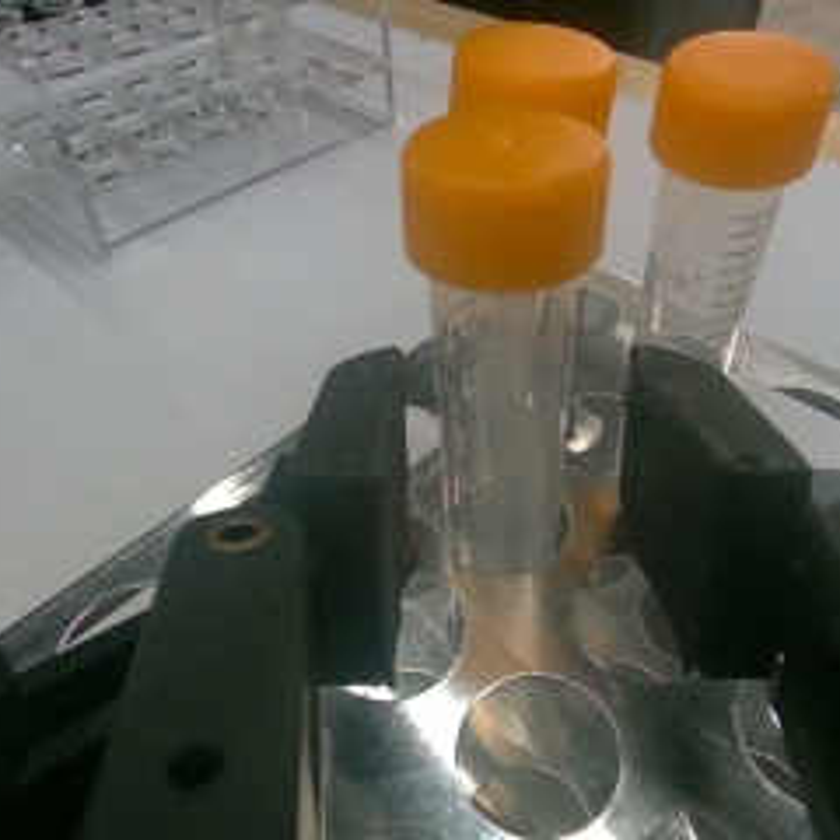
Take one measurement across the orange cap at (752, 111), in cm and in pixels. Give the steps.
Real size ≈ 2.0 cm
Opposite edges: (658, 88), (821, 129)
Size in the image = sqrt((821 - 658)^2 + (129 - 88)^2) = 168 px
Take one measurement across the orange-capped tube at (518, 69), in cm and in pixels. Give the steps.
Real size ≈ 1.9 cm
Opposite edges: (457, 60), (612, 85)
Size in the image = sqrt((612 - 457)^2 + (85 - 60)^2) = 157 px
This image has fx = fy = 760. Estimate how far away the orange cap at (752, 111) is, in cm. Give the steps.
Depth = focal length * real size / size in the image = 760 * 2.0 / 168 = 9.0 cm
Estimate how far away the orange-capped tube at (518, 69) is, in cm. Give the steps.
Depth = focal length * real size / size in the image = 760 * 1.9 / 157 = 9.2 cm
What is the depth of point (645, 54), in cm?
150.5
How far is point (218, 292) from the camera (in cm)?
27.5
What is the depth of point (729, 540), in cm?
7.3
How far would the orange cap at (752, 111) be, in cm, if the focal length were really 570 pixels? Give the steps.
Depth = focal length * real size / size in the image = 570 * 2.0 / 168 = 6.8 cm
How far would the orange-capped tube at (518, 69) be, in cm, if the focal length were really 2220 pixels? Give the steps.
Depth = focal length * real size / size in the image = 2220 * 1.9 / 157 = 26.9 cm
